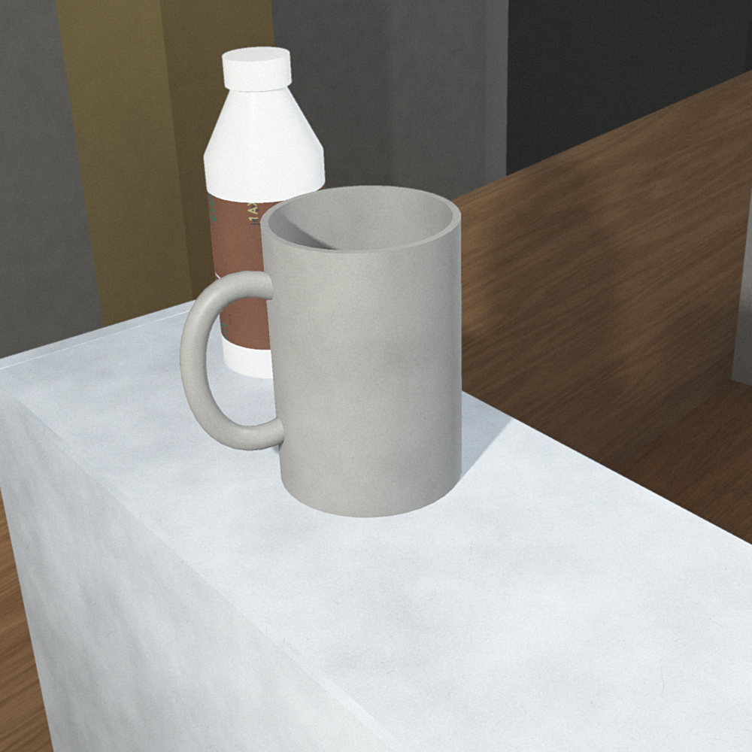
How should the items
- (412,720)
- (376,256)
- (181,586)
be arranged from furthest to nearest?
1. (181,586)
2. (376,256)
3. (412,720)

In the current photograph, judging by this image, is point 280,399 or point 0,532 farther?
point 0,532

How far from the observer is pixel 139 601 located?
0.514 meters

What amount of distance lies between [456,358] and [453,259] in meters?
0.042

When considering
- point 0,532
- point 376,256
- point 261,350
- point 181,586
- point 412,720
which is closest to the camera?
point 412,720

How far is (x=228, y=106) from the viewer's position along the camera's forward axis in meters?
0.551

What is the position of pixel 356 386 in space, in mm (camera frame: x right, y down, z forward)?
(-7, 4, 454)

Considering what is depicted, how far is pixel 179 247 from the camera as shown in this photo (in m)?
1.838

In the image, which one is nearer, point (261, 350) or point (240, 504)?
point (240, 504)

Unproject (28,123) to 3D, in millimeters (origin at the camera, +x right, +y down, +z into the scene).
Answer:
(-938, -682, 3327)

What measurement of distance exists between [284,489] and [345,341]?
0.084 metres

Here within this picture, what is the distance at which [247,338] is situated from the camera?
0.584m

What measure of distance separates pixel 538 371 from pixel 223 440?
0.944 meters

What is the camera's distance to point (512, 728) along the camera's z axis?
14.72 inches

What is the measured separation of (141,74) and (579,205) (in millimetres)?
722

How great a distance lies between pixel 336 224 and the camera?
50.0 centimetres

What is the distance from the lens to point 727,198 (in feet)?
5.403

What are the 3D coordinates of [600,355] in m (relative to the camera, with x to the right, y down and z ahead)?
(0.272, -0.025, 1.492)

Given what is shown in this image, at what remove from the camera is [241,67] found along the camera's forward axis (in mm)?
537

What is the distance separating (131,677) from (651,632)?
0.828 feet

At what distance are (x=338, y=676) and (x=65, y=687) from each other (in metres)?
0.306

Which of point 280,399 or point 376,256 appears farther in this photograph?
point 280,399

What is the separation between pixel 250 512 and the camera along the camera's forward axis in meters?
0.486
